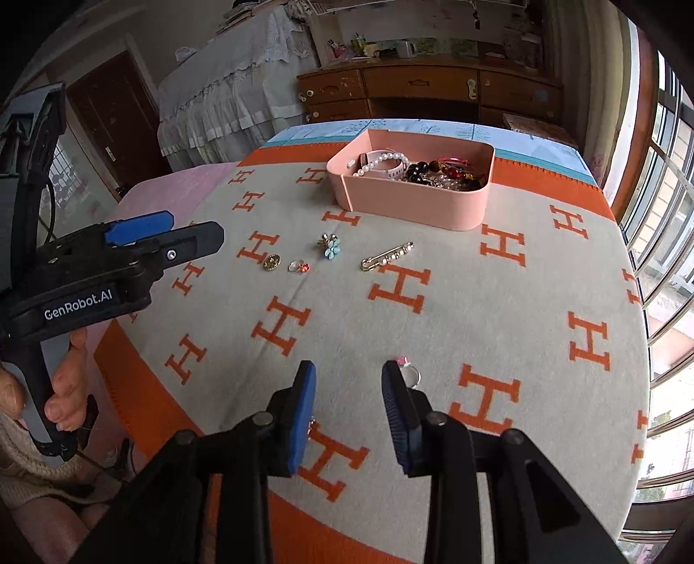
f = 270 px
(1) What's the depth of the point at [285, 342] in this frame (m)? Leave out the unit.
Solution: 0.213
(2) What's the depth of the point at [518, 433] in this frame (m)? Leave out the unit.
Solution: 0.066
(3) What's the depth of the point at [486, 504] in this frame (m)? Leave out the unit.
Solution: 0.112
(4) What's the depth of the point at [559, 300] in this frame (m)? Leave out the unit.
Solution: 0.173
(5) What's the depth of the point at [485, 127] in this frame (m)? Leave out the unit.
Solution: 0.376
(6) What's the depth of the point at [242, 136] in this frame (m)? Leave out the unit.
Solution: 1.277
